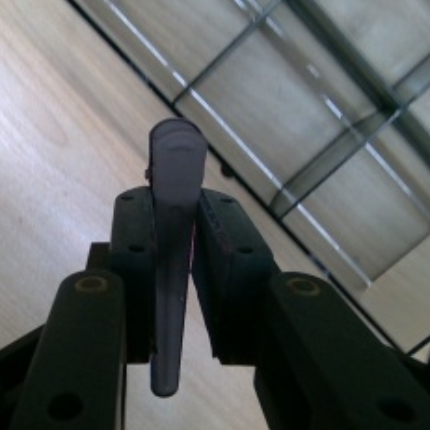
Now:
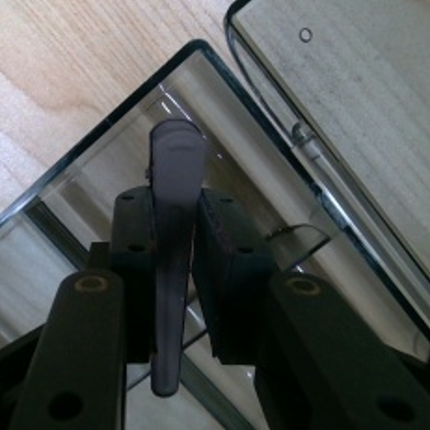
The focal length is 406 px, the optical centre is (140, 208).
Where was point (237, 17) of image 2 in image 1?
out of view
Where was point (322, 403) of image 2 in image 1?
on the gripper
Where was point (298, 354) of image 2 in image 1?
on the gripper
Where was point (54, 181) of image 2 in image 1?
out of view
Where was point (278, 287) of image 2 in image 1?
on the gripper
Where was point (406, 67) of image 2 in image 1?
out of view
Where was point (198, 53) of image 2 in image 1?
out of view
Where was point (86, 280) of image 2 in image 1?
on the gripper
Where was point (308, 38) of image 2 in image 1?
out of view
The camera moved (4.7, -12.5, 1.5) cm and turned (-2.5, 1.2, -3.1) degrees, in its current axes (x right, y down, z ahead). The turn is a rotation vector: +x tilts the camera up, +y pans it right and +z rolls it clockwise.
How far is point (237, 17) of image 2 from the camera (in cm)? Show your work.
In image 1: out of view, so can't triangulate
Depth by eye ≈ 12.2 cm
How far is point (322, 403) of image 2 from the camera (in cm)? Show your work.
In image 1: it moves with the camera, so can't triangulate
Depth by eye ≈ 5.1 cm
